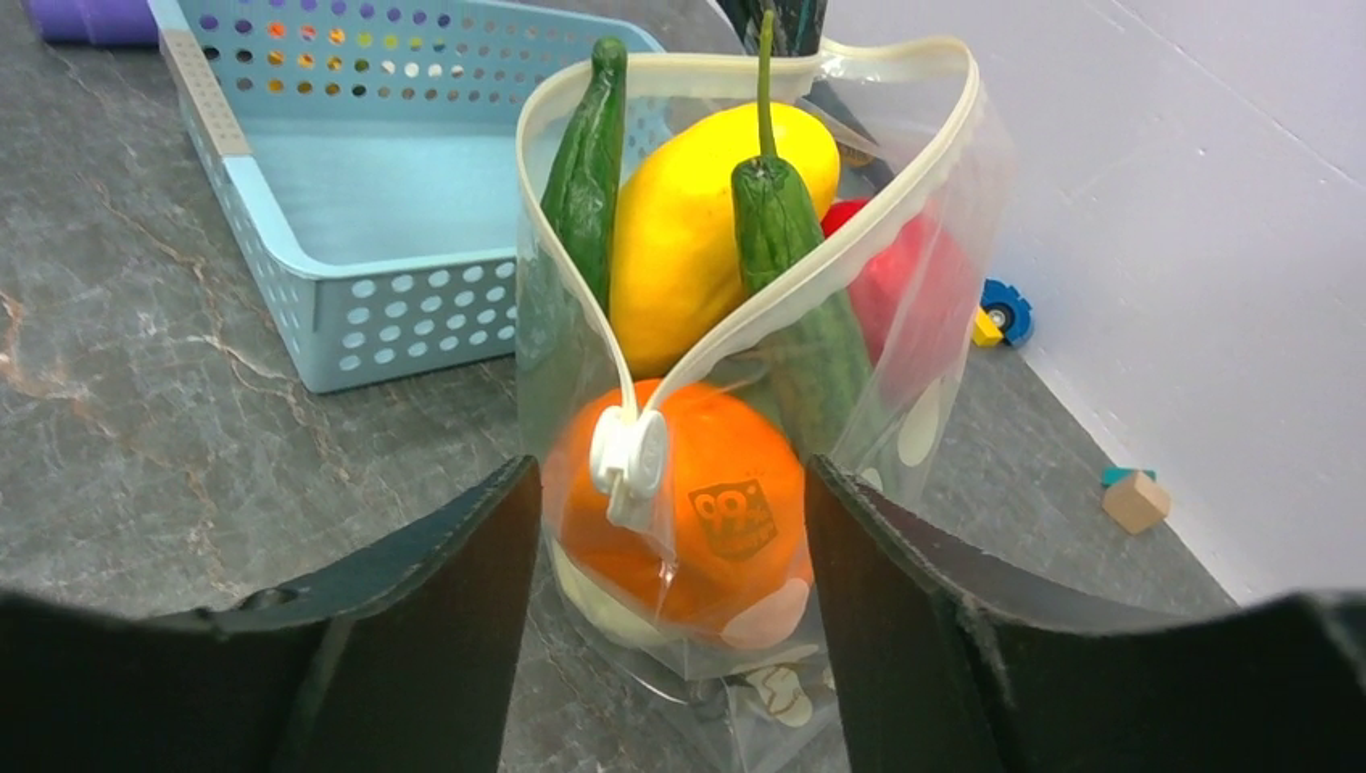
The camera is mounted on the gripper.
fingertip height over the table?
160 mm
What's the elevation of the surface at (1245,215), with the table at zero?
181 mm
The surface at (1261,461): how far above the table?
72 mm
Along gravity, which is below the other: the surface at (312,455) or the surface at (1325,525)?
the surface at (312,455)
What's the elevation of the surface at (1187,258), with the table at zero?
136 mm
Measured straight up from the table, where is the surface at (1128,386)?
38 mm
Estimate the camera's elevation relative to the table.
271 mm
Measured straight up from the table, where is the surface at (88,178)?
0 mm
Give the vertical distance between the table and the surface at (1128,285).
93 mm
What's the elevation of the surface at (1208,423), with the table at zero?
63 mm
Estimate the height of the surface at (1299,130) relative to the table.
237 mm
